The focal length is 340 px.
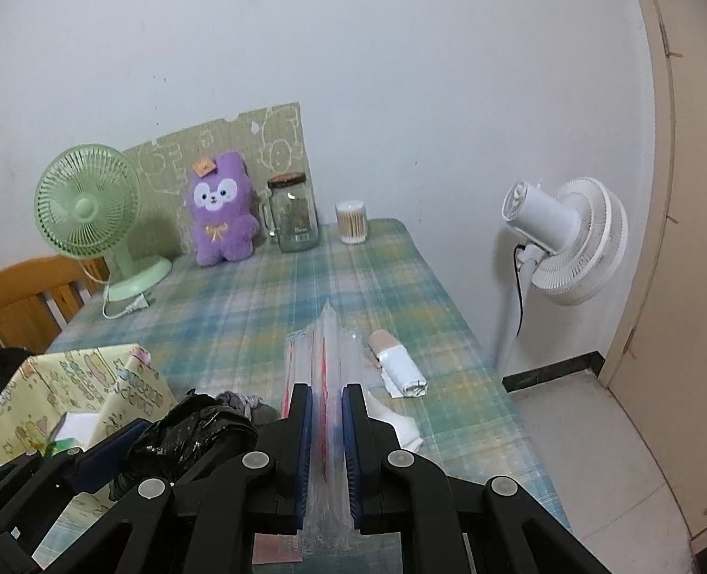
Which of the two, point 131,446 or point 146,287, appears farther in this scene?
point 146,287

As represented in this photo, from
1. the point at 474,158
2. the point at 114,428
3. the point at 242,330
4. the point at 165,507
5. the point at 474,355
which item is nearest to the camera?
the point at 165,507

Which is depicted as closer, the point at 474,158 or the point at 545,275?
the point at 545,275

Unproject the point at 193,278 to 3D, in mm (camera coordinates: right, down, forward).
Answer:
(-303, -20, 588)

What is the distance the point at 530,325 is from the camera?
38.12 inches

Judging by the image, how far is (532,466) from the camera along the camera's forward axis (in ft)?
0.70

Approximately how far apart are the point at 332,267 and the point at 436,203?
32.8cm

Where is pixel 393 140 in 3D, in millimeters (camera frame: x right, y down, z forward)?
(87, -305, 651)

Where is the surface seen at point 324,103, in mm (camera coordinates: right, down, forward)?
(-50, -369, 598)

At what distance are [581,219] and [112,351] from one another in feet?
2.55

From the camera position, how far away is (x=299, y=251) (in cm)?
61.9

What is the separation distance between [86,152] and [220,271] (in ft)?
1.13

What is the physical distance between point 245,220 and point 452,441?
0.53 m

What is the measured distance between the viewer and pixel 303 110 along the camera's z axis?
1.967ft

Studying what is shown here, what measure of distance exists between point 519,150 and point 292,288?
2.026 ft

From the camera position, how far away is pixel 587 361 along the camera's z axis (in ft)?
3.62

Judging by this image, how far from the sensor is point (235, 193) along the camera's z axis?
0.59m

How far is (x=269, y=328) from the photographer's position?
1.374 ft

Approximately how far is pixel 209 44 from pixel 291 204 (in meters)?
0.39

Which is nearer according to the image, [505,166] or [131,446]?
[131,446]

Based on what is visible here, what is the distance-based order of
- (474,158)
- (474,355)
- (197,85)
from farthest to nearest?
(474,158), (197,85), (474,355)

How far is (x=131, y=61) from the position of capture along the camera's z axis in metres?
0.47

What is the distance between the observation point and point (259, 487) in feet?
0.22
